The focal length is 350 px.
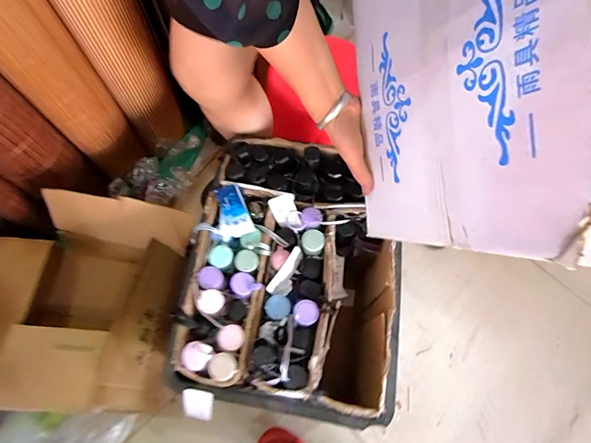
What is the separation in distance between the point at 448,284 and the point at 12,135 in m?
0.985

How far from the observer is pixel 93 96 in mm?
707

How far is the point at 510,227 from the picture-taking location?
0.294 meters

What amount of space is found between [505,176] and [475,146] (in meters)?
0.038

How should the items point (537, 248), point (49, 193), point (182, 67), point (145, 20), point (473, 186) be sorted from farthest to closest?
point (145, 20) → point (49, 193) → point (182, 67) → point (473, 186) → point (537, 248)

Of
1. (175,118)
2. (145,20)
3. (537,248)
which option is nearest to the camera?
(537,248)

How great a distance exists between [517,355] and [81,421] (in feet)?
3.093

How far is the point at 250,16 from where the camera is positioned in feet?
1.120

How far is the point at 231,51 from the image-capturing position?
0.547 metres

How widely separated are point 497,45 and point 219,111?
1.503 ft

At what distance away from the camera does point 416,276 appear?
0.884m

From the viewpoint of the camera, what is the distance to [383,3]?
0.401 m

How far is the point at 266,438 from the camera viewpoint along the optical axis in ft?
2.241

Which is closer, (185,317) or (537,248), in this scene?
(537,248)

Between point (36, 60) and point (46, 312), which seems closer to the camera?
point (36, 60)

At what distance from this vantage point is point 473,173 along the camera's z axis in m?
0.319

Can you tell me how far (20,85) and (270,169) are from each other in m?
0.468

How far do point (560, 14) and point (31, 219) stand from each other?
0.955m

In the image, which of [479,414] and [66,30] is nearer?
[66,30]

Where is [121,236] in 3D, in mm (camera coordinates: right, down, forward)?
(-359, 31, 699)

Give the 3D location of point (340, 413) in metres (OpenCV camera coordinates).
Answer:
(0.063, 0.275, 0.508)

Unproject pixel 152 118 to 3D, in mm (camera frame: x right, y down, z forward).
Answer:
(-364, -260, 865)

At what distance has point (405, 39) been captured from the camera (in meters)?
0.373
